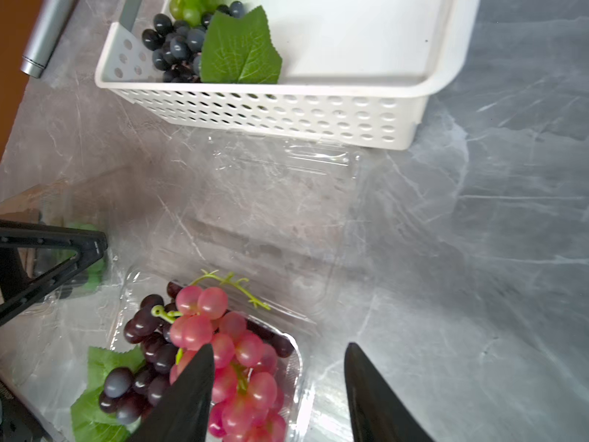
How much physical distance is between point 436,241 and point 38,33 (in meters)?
0.696

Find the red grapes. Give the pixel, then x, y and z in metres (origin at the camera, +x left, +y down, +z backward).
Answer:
(239, 356), at (0.036, 0.081, -0.159)

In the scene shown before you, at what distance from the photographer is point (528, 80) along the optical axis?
18.4 cm

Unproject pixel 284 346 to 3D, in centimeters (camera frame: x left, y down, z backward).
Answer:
(0.9, 9.2, -19.7)

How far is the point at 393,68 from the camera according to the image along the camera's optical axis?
216 millimetres

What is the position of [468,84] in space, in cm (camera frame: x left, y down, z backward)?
(-13.2, -9.7, -19.6)

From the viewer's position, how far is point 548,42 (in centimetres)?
18.4

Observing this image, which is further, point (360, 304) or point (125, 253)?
point (125, 253)

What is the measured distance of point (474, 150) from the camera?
0.620 feet

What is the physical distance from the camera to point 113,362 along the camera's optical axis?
19.5 centimetres

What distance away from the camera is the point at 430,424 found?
0.173 meters

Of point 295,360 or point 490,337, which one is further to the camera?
point 295,360

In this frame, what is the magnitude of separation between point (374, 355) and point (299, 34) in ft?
0.929

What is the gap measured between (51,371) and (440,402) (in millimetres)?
431

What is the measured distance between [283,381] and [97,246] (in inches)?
6.84

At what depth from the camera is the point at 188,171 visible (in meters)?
0.277

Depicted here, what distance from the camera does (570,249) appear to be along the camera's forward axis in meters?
0.164

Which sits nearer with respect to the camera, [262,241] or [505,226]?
[505,226]
